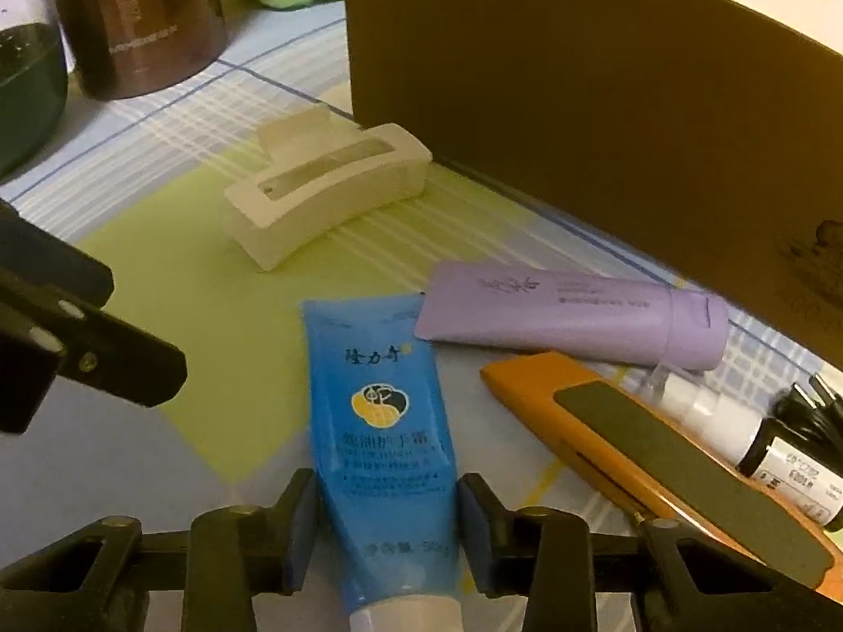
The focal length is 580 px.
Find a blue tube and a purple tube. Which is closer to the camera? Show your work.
Blue tube: at (383, 440), depth ≈ 14.9 cm
Purple tube: at (576, 316), depth ≈ 19.0 cm
Compare the depths: 14.9 < 19.0
Closer to the camera: blue tube
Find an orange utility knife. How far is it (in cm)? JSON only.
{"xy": [668, 471], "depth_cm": 15.6}
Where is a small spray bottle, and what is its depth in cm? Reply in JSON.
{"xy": [769, 447], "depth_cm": 15.5}
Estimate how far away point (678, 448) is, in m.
0.16
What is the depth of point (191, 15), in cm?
30.3
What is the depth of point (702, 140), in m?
0.17
